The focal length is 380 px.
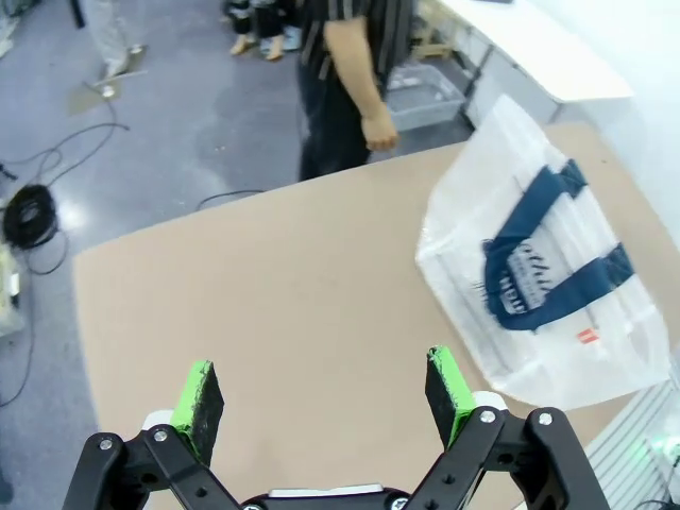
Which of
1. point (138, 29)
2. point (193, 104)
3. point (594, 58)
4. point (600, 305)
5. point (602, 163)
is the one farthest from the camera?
point (138, 29)

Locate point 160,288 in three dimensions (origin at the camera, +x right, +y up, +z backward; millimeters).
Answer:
(-271, -21, -512)

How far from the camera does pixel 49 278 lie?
1.451 metres

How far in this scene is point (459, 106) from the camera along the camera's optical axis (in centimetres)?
218.8

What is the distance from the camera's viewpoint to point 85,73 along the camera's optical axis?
2.104 m

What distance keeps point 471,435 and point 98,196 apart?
2.099m

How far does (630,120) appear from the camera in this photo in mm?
1176

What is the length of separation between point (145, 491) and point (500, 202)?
0.475 m

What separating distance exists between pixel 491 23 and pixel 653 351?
1.295 m

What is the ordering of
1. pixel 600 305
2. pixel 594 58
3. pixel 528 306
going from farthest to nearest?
pixel 594 58 > pixel 528 306 > pixel 600 305

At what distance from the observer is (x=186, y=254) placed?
1.778 ft

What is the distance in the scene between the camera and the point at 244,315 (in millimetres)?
514

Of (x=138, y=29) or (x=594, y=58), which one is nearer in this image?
(x=594, y=58)

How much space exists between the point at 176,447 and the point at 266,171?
1.859m

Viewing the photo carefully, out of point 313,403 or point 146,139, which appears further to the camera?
point 146,139

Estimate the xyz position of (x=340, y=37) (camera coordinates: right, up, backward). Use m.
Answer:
(-0.014, 0.450, -0.635)

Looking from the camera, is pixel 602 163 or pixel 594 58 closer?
pixel 602 163

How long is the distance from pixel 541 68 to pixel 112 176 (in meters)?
2.010

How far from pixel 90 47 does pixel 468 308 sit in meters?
3.469

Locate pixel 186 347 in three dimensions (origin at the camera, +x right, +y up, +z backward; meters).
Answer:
(-0.217, -0.099, -0.480)

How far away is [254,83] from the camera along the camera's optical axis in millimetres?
2161

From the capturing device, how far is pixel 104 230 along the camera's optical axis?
1.587 metres

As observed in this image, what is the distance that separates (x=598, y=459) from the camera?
464 mm
